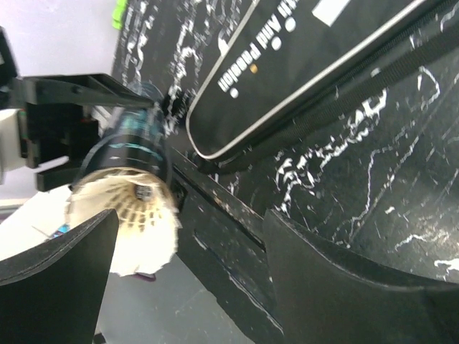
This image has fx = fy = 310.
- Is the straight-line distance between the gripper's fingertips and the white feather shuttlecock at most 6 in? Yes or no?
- Yes
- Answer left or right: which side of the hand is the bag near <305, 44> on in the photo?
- Right
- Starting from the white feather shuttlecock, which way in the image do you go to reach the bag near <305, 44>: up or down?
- Up
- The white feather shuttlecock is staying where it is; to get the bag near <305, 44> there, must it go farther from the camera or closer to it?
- Closer
